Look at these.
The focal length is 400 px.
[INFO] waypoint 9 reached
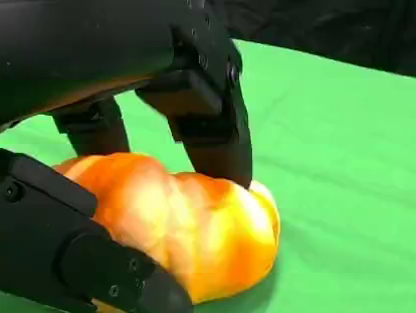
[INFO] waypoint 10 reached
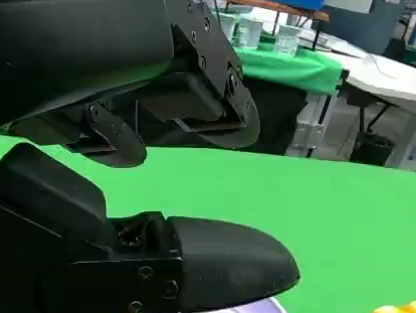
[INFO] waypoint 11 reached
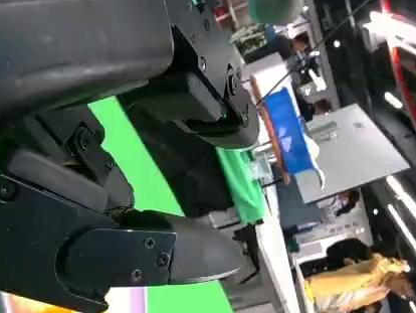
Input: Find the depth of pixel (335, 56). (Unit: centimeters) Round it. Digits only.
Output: 585
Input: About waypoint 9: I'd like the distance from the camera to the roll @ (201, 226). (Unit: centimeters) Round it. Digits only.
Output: 14
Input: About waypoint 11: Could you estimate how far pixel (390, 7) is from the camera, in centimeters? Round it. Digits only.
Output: 546
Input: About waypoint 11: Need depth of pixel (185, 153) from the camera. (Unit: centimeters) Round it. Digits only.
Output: 102
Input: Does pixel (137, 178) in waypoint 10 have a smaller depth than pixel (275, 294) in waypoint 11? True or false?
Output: True
